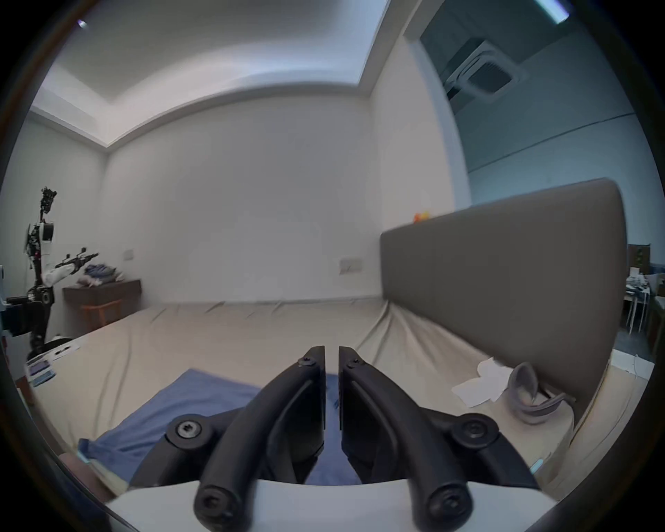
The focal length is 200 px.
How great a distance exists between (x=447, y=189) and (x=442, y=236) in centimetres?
22.5

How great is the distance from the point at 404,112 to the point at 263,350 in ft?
5.026

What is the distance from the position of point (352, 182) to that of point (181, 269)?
1.627 m

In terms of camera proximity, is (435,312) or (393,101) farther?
(393,101)

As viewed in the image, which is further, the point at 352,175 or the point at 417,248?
the point at 352,175

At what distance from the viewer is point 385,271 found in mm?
1448

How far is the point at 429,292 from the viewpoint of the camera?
0.872 m

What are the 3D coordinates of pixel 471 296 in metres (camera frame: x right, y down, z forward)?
(0.500, 0.109, 0.592)

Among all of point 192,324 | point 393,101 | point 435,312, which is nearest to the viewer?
point 435,312

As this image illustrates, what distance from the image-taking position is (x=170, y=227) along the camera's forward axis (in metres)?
1.324

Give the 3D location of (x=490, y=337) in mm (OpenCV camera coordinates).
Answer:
(518, 234, 483)

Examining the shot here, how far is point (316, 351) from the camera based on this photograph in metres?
0.105

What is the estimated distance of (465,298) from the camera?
623mm

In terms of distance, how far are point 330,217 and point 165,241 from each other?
4.883ft

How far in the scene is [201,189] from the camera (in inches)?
52.86

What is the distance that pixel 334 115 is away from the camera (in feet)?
4.701

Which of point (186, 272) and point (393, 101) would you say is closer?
point (393, 101)

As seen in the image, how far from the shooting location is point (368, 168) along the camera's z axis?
150.6 cm

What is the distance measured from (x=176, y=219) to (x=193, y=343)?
1219 mm

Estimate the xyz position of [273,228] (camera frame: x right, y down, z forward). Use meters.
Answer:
(-0.453, -0.295, 1.452)

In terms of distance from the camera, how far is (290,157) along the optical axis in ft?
4.666

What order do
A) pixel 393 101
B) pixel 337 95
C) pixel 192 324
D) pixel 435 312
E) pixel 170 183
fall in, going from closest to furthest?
pixel 435 312 → pixel 192 324 → pixel 393 101 → pixel 170 183 → pixel 337 95

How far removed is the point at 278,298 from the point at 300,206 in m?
0.741
